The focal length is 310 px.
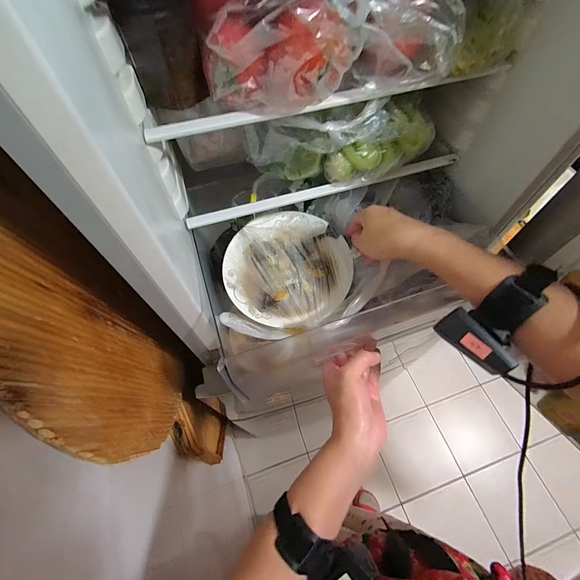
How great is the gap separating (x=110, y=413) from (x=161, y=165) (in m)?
0.30

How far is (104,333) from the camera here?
1.295 feet

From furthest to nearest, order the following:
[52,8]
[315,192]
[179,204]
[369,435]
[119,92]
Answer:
[315,192] > [179,204] > [369,435] > [119,92] > [52,8]

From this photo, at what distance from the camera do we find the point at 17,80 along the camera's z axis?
157 mm

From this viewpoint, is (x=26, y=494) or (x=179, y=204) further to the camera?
(x=179, y=204)

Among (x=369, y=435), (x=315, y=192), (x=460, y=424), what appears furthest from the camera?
(x=460, y=424)

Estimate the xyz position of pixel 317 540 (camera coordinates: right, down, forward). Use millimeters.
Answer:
(26, 232, 283)

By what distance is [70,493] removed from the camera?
12.23 inches

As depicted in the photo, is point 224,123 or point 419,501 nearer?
point 224,123

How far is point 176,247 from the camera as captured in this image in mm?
358

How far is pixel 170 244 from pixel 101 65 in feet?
0.53

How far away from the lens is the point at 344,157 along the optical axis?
1.414 ft

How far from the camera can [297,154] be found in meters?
0.40

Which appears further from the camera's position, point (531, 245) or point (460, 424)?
point (460, 424)

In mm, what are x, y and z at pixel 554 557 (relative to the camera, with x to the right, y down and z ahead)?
(1006, 1017, 1161)

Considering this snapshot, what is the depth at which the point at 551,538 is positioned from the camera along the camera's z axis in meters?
1.18

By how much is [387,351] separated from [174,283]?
4.412 ft

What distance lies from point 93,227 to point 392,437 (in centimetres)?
157.6

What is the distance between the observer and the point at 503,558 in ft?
3.73

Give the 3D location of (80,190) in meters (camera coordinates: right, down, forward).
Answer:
(-0.146, -0.069, 0.213)

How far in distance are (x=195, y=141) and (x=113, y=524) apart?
495 millimetres

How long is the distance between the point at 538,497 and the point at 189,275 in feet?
5.40

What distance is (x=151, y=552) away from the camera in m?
0.43
